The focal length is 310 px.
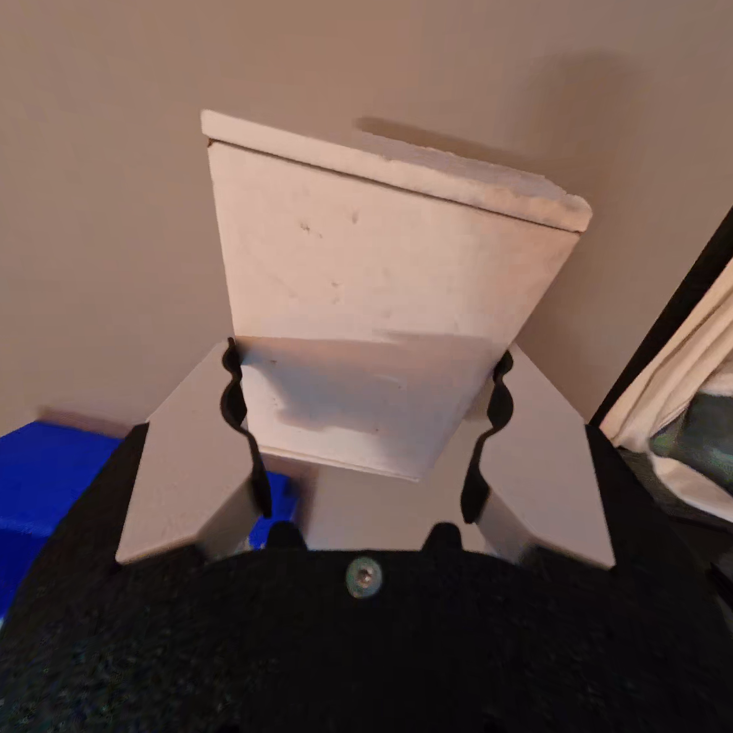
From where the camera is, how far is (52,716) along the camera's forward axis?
0.040 m

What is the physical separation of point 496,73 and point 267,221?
0.160m

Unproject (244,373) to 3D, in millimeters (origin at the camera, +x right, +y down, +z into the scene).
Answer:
(-53, 3, 134)

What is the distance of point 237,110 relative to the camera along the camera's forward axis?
179mm

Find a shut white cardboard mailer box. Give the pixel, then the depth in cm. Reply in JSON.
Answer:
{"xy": [368, 301], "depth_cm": 10.7}

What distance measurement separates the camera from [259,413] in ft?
0.491

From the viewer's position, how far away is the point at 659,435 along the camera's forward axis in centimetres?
29.5

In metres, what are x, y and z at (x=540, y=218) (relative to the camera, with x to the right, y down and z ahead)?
(0.049, -0.041, 0.086)

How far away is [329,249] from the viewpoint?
0.097 m

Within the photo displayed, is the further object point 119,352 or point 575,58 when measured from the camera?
point 119,352

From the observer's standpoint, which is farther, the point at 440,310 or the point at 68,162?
the point at 68,162

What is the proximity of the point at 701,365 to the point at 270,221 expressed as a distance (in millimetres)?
346

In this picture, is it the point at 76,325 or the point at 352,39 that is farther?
the point at 76,325

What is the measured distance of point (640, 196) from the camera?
0.177m

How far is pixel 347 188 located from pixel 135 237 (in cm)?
21.1

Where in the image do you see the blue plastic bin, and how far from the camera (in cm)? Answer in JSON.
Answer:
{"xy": [47, 472], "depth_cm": 26.3}

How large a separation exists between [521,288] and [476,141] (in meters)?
0.127

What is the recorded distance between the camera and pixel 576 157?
0.566 feet

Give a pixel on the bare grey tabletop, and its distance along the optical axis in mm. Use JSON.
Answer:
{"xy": [119, 198], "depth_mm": 208}

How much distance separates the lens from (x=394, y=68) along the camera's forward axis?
16.3cm
